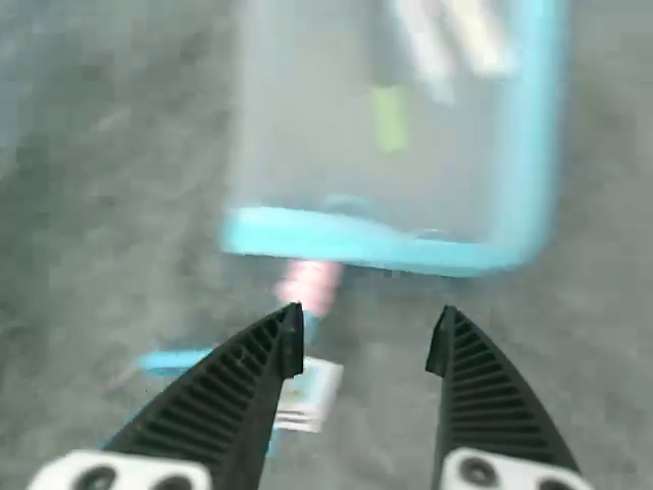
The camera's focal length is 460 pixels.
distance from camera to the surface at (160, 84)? about 19.4 cm
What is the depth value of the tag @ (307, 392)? about 20.1 cm
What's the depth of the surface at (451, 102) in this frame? about 20.4 cm
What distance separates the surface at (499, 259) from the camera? about 20.3 cm
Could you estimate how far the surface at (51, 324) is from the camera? about 19.5 cm
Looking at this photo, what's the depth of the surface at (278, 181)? about 19.9 cm
